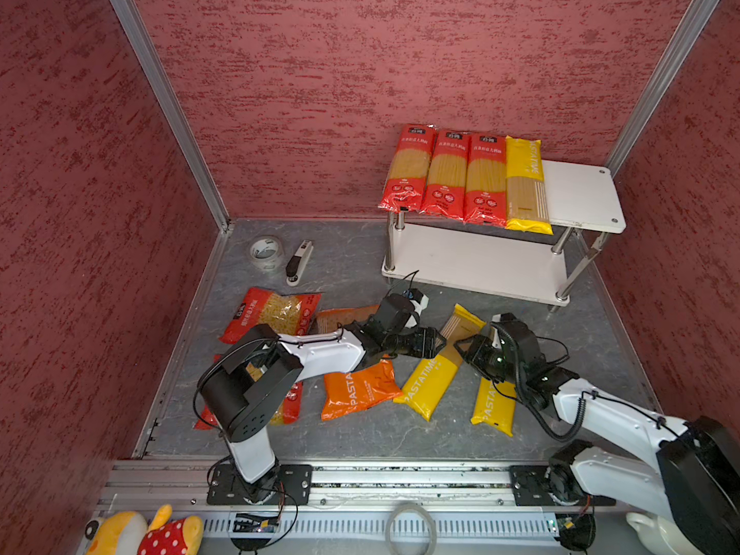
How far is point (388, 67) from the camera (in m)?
0.87
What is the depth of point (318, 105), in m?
0.94
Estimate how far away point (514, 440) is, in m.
0.81
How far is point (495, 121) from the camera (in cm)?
98.5
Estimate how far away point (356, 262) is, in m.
1.14
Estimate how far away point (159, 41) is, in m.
0.84
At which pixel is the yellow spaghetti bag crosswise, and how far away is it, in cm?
(526, 201), 75.7 cm
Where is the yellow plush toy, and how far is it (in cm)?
(125, 539), 63.8 cm
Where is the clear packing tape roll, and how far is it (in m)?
(267, 251), 1.146 m
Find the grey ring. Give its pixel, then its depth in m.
(407, 505), 0.756 m
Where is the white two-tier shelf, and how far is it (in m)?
(439, 252), 1.072 m
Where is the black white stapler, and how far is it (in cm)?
(296, 264), 107.7 cm
